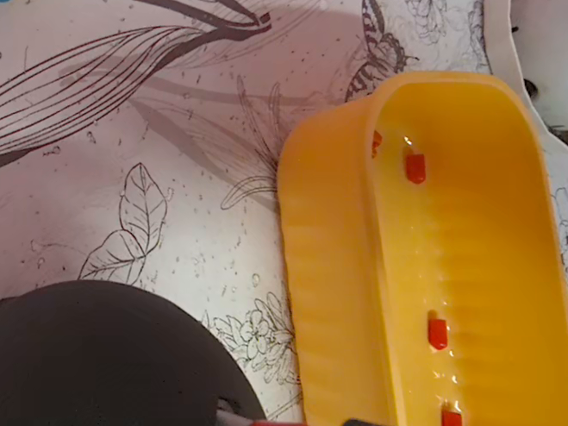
From the lens, the spot at <563, 343> is about 0.43 m away.
Of the spot at <133, 3> and the spot at <28, 138>, the one with the larger depth is the spot at <133, 3>.
The spot at <300, 33> and the spot at <446, 365> differ in depth, and the closer of them is the spot at <300, 33>.
The straight-line distance between the spot at <313, 103> and the spot at <563, 343> is 0.19 m.
From where the picture was taken, the spot at <302, 166> is about 0.34 m away.
Relative to the camera, the spot at <313, 103> sits at a depth of 0.39 m.
